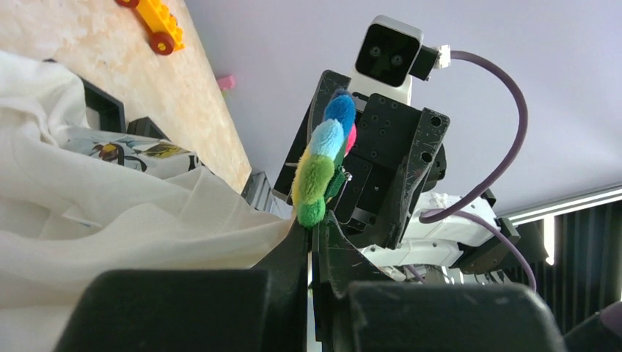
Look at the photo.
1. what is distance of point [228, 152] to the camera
57.4 cm
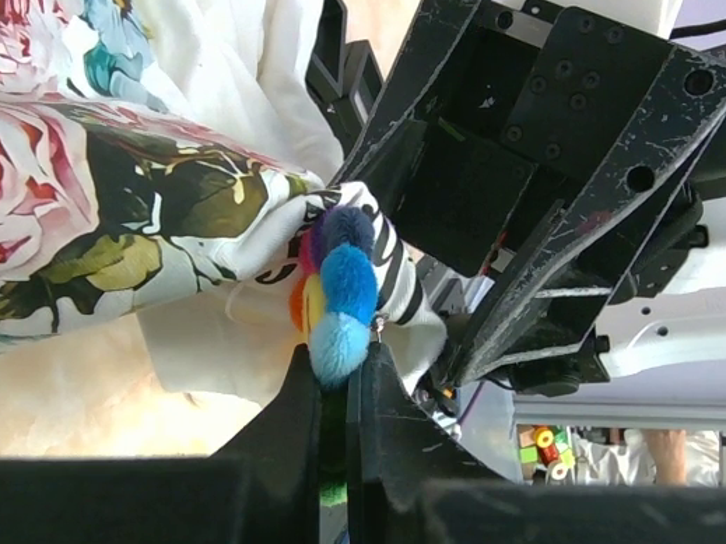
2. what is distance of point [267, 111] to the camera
26.2 cm
